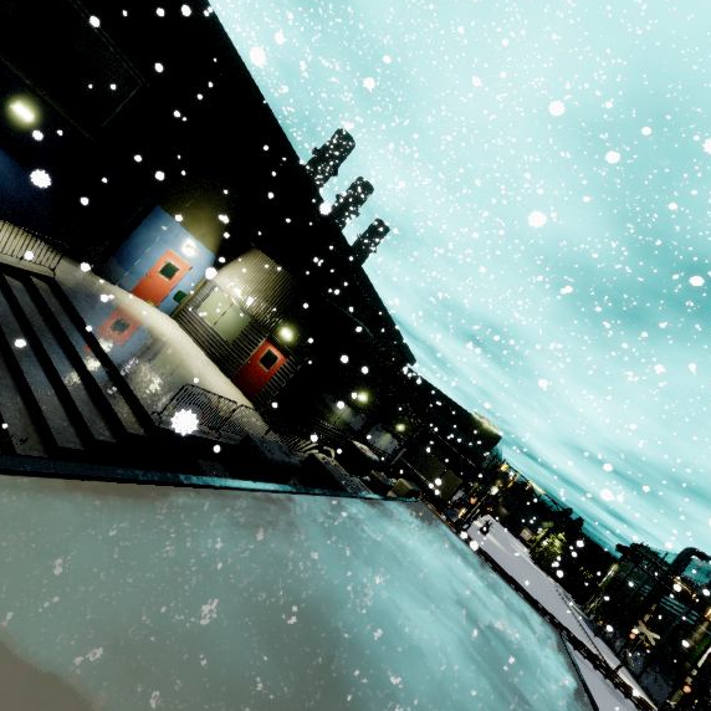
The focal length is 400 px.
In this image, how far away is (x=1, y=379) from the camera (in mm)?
7226

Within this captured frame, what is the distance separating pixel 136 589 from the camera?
114cm

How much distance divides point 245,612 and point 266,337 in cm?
1520

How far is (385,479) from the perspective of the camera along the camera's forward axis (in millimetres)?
21226

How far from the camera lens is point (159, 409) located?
340 inches

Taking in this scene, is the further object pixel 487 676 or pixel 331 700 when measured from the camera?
pixel 487 676

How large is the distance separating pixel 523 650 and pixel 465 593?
0.64 m

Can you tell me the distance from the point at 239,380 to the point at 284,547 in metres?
14.6

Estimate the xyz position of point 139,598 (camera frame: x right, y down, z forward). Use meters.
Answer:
(-0.62, 0.69, 1.12)

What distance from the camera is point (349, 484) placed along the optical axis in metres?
14.0

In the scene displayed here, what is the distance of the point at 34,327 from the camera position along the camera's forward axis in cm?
872

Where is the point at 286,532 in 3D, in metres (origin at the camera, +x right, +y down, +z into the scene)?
(-0.38, 0.96, 2.18)

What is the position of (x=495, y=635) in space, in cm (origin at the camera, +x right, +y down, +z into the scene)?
(118, 238, 350)

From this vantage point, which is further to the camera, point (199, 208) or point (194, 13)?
point (199, 208)

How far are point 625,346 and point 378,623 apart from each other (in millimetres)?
14600

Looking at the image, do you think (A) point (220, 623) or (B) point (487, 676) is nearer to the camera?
(A) point (220, 623)

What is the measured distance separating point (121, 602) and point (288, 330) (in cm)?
1504

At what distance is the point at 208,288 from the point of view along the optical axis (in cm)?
1810

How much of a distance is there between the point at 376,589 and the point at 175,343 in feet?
46.5

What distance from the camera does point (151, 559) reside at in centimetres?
127

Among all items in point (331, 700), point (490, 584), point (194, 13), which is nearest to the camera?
point (331, 700)

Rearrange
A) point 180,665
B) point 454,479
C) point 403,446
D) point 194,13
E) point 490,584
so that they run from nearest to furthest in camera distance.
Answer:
point 180,665, point 490,584, point 194,13, point 403,446, point 454,479

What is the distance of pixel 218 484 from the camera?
2003 mm
